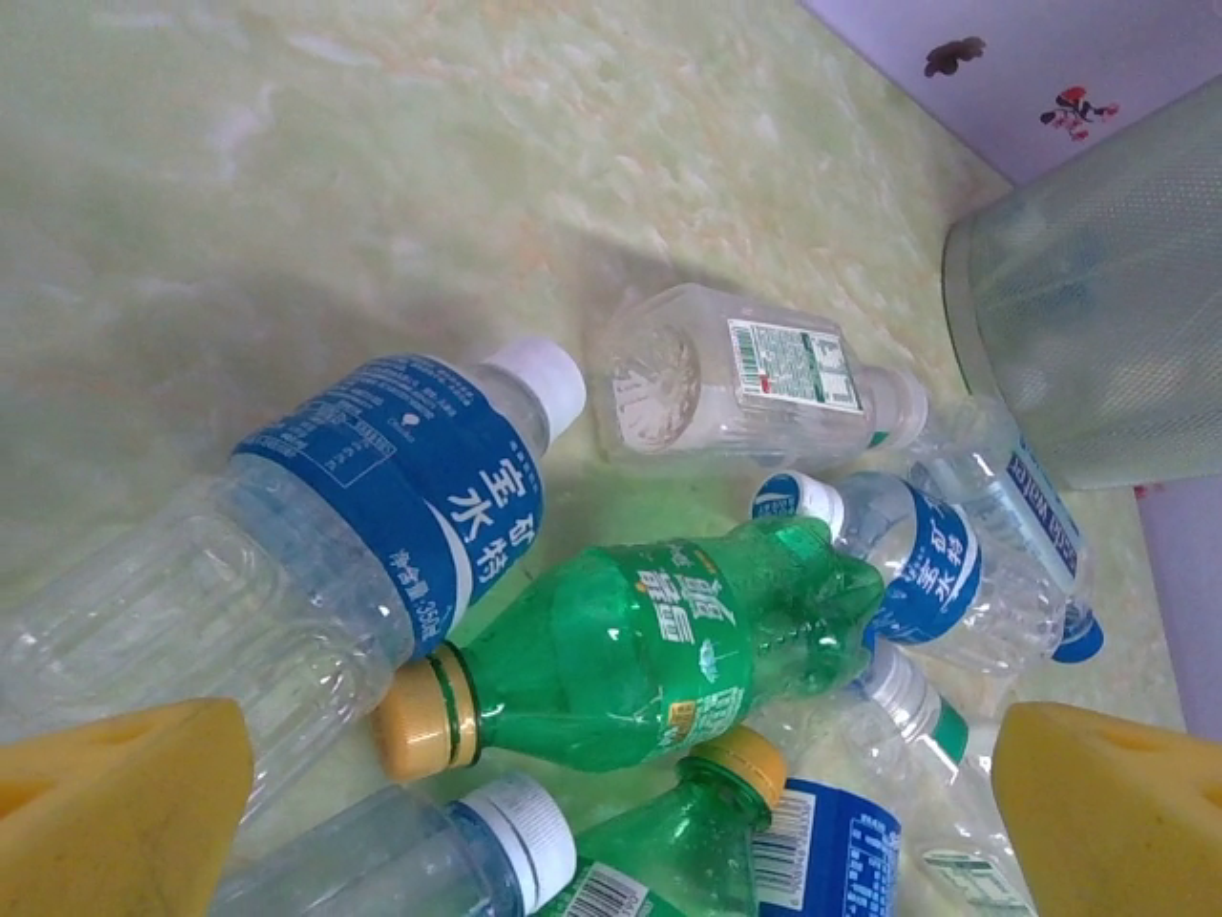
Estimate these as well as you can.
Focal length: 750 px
[request] The yellowish cap at (x=426, y=736) is the destination. Which way should the green bottle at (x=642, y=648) be pushed: left or right?
[reply] left
[request] If the fingers spread to 5 inches, is the green bottle narrow enough for them? Write 1 for yes and 0 for no.
[reply] 1
